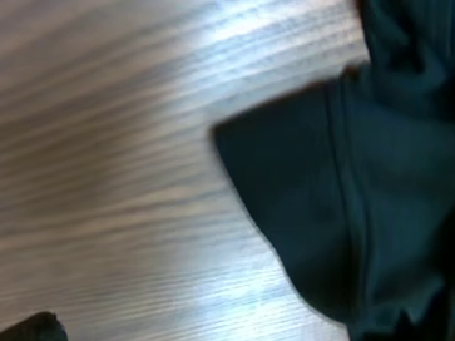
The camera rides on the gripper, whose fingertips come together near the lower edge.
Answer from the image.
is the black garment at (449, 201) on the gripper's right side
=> Yes
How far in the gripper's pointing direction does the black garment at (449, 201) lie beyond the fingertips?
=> 114 mm
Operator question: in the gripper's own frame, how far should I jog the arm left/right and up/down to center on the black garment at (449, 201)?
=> 99 mm to the right, 24 mm down
